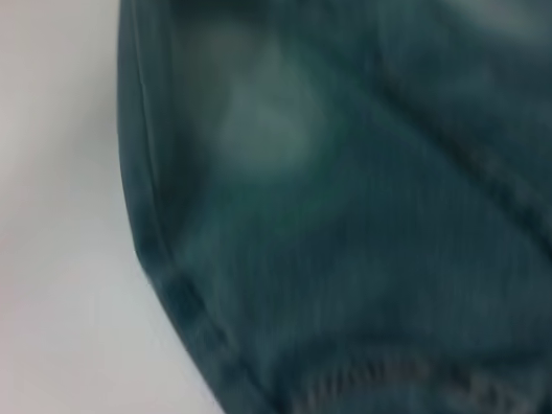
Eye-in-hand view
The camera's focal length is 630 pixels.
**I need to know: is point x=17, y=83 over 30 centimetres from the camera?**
Yes

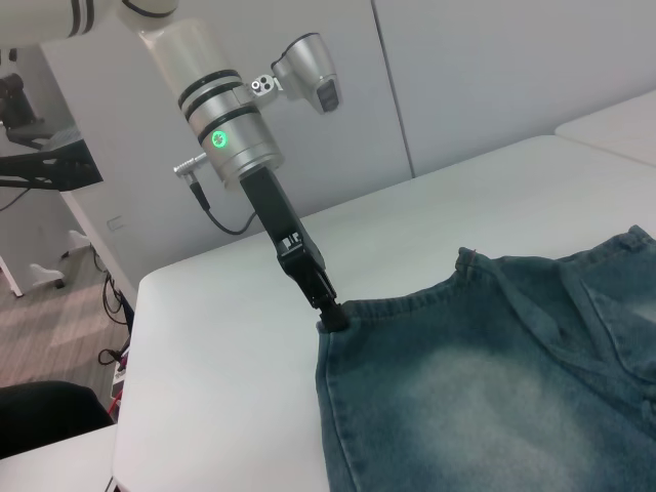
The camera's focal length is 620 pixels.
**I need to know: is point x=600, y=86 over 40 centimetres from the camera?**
Yes

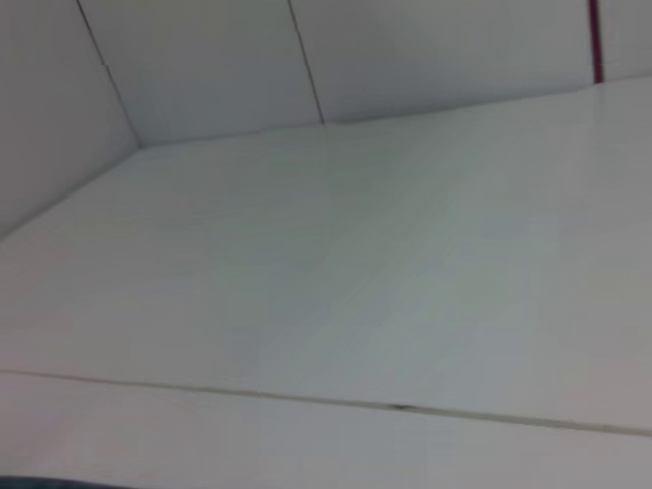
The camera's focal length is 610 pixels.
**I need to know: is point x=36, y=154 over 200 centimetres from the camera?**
No

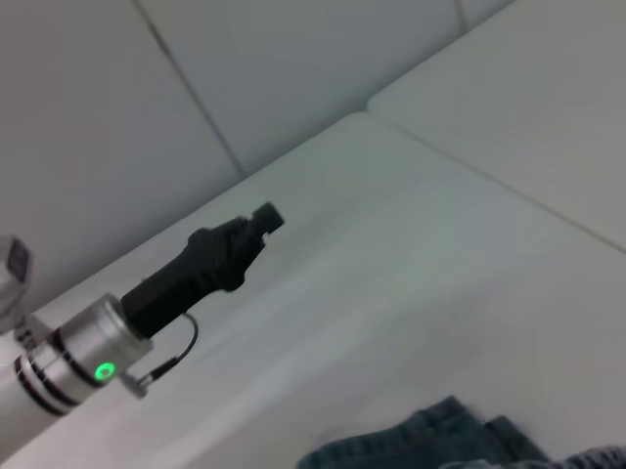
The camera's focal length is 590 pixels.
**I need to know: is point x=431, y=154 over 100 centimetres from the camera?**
No

